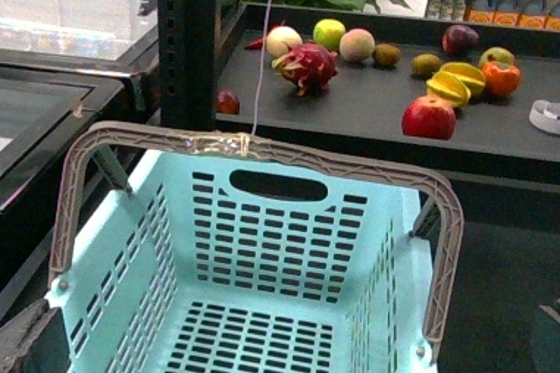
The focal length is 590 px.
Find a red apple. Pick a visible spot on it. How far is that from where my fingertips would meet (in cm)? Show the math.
Where the fingertips would meet: pixel (290, 330), depth ≈ 10.2 cm
Red apple: pixel (431, 116), depth ≈ 108.0 cm
Ahead = object depth − fingertip depth = 108.0 − 10.2 = 97.8 cm
Right of the fingertips ≈ 34.5 cm
Down from the fingertips ≈ -18.7 cm
Straight-line distance = √(ahead² + right² + down²) = √(97.8² + 34.5² + (-18.7)²) = 105.4 cm
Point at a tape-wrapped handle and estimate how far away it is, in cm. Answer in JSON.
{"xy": [103, 135], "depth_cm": 43.0}
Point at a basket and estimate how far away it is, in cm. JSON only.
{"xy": [250, 294], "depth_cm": 72.5}
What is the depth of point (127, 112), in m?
0.923
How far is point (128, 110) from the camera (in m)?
0.929
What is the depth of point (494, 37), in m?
1.540
